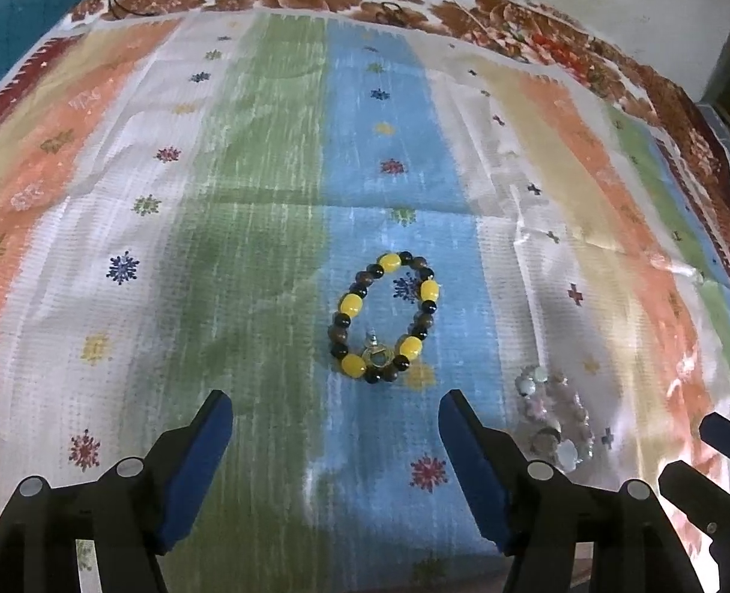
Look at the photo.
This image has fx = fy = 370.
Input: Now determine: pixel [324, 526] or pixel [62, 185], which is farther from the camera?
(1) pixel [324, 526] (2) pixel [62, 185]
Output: (2)
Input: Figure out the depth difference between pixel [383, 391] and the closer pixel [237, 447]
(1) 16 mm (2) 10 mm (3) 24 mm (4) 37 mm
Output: (4)
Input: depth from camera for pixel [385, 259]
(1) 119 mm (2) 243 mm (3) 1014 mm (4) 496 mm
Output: (2)
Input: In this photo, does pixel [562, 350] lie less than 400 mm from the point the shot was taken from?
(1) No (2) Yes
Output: (2)
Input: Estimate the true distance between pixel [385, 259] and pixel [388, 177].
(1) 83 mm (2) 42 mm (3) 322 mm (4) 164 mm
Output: (1)
